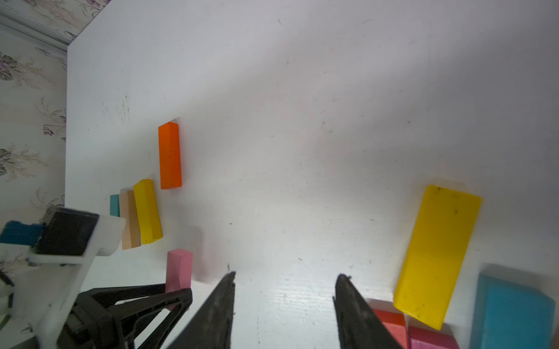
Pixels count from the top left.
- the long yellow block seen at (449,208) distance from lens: 0.14 meters
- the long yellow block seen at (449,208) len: 0.09 meters
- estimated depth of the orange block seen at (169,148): 0.28 meters
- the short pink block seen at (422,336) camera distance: 0.14 meters
